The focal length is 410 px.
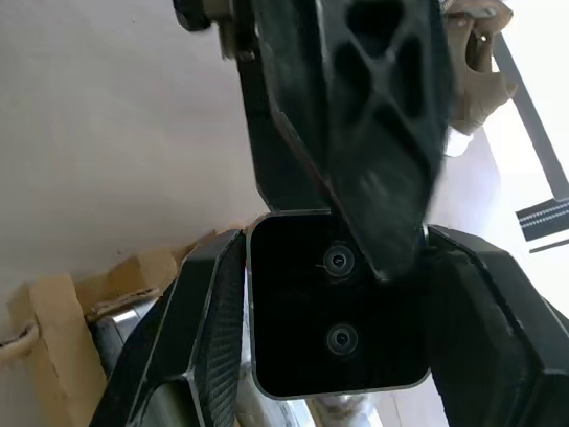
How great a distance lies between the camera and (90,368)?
0.15 m

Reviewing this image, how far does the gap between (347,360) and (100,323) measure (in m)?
0.10

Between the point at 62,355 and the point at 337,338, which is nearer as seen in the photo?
the point at 337,338

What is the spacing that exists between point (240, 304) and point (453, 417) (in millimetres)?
49

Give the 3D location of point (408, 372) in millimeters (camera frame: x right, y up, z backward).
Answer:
(28, -36, -94)

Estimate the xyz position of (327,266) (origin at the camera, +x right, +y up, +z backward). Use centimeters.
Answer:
(1.0, -1.2, -9.7)

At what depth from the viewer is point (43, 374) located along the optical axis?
152 millimetres

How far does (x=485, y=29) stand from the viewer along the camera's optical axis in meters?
0.44

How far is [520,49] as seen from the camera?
0.78 meters

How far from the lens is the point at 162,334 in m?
0.06

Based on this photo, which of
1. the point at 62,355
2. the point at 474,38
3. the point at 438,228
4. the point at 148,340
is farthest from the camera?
the point at 474,38

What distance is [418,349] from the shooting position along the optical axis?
94 millimetres

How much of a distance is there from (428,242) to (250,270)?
40 millimetres

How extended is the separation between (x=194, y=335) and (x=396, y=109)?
0.05 meters

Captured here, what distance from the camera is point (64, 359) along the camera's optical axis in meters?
0.15

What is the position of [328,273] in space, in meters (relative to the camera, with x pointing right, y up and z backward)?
(0.010, -0.014, -0.097)

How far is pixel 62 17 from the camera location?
232 mm

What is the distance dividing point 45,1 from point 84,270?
0.15m

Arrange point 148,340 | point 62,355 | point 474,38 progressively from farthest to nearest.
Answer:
point 474,38 → point 62,355 → point 148,340

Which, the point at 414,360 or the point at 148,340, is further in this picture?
the point at 414,360

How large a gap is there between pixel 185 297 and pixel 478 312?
0.154 feet

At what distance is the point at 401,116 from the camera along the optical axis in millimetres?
64

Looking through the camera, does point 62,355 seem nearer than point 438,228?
No
